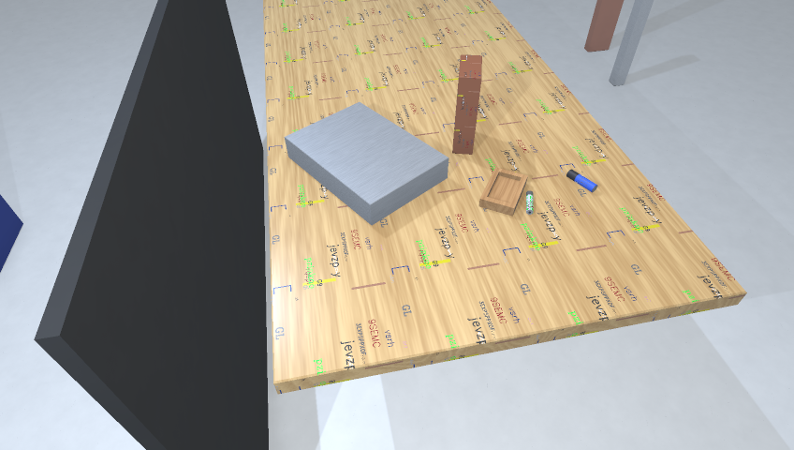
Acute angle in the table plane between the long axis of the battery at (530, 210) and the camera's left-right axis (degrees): 80
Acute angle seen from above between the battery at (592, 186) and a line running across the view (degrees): 53
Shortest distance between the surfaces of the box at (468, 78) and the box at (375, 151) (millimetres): 55
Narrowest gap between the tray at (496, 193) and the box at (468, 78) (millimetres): 62
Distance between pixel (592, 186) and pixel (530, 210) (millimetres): 117
